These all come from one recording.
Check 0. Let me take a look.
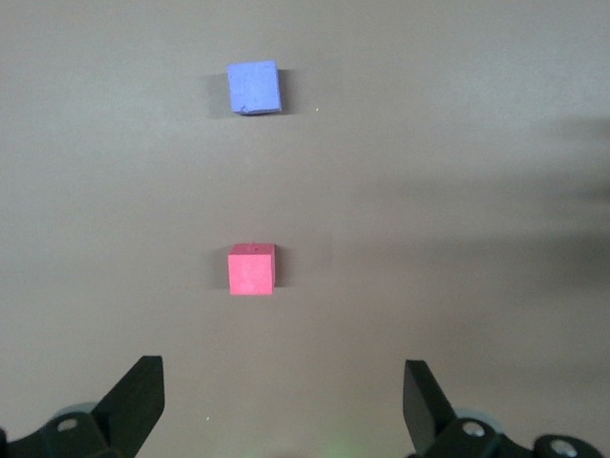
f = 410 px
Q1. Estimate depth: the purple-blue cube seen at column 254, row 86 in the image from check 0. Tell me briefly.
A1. 20.4 inches.

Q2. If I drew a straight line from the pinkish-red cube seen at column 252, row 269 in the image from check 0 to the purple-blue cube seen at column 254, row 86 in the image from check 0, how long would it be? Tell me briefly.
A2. Close to 9.5 inches.

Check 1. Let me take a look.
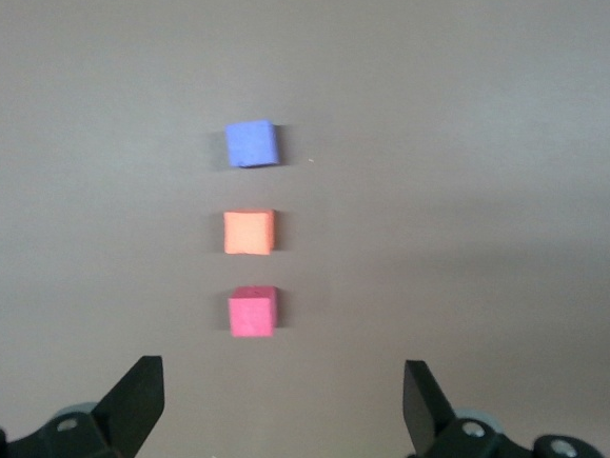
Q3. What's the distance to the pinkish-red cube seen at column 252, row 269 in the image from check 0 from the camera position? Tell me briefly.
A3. Roughly 22.4 inches.

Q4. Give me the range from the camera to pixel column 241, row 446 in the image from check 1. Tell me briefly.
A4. 27.4 inches from the camera.

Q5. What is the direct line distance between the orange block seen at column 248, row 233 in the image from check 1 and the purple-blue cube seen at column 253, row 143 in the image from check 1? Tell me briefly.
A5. About 4.9 inches, straight-line.

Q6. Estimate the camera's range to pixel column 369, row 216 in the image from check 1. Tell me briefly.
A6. 24.8 inches or so.

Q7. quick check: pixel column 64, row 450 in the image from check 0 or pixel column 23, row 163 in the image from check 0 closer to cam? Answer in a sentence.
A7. Pixel column 64, row 450 in the image from check 0 is nearer the lens.

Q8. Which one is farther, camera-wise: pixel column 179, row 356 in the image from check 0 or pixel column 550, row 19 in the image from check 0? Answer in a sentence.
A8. Pixel column 179, row 356 in the image from check 0 is further away.

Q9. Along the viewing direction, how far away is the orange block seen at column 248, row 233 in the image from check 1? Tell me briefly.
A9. Roughly 22.8 inches.

